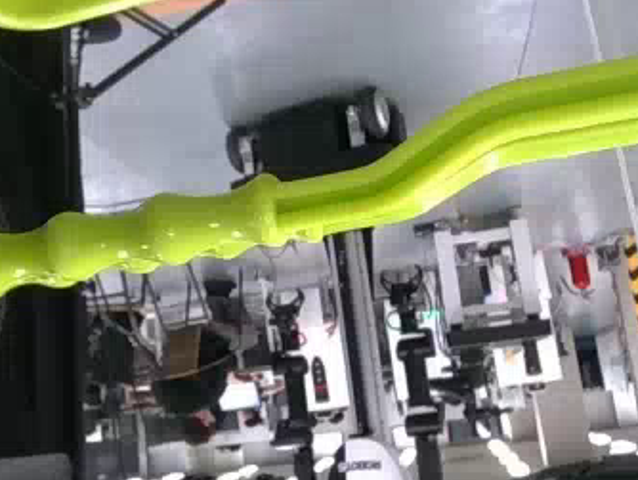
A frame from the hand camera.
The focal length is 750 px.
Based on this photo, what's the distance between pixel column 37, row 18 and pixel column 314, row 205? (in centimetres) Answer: Looks like 23.8 cm.
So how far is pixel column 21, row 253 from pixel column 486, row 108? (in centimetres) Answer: I get 10.6 cm.
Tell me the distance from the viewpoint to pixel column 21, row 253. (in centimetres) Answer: Around 16.3 cm.
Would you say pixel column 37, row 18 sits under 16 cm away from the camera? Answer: No.
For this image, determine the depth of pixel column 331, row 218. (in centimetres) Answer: Somewhere near 17.0 cm.
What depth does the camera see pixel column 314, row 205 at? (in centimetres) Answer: It's roughly 16.9 cm from the lens.
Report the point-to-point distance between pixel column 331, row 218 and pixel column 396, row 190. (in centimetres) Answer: Estimated: 1.6 cm.
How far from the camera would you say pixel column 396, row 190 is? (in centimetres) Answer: Pixel column 396, row 190 sits about 16.8 cm away.
